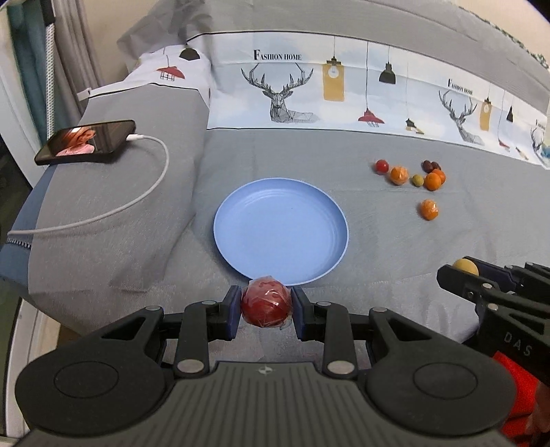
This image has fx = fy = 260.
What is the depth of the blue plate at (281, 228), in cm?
38.7
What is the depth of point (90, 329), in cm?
18.6
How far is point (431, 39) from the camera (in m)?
0.49
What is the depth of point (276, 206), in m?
0.42
